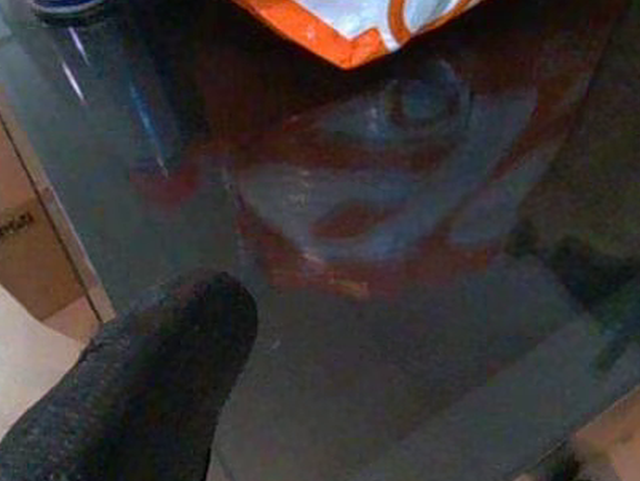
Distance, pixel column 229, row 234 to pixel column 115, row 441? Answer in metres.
0.258 metres

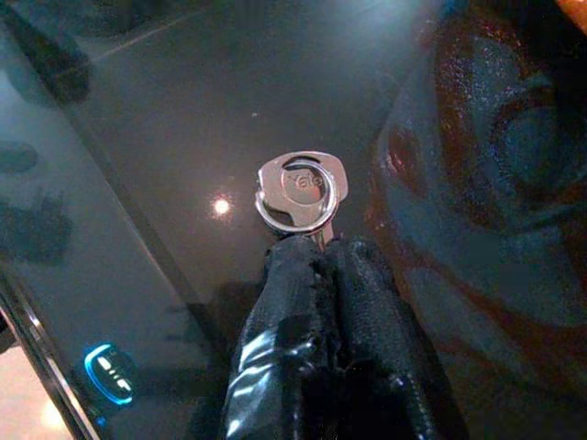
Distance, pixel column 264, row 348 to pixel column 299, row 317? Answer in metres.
0.008 metres

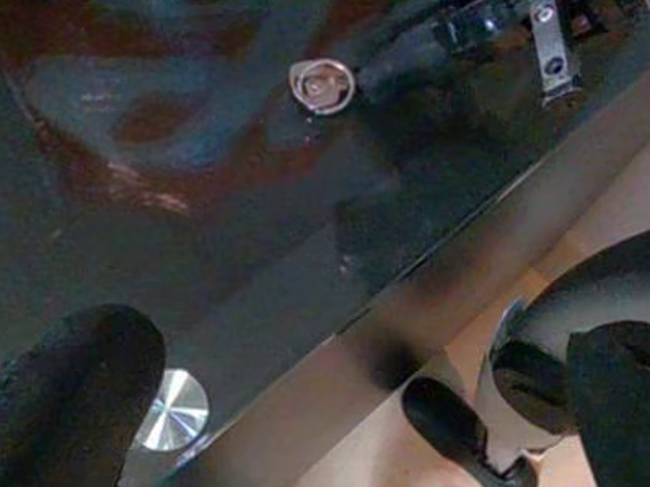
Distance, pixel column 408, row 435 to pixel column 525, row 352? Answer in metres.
0.333 metres

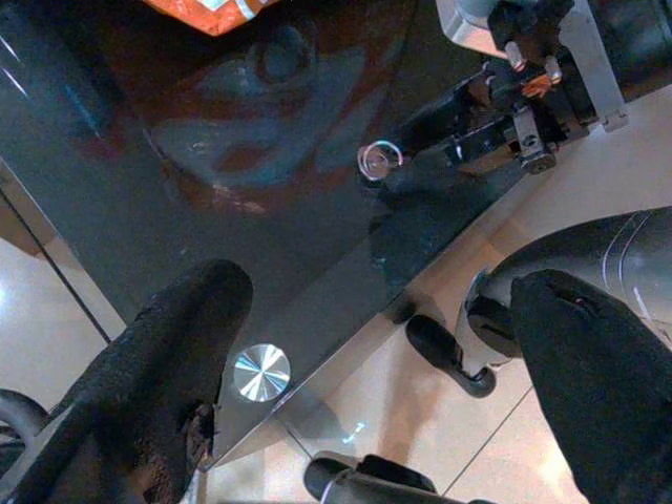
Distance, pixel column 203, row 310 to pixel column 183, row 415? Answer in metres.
0.018 metres

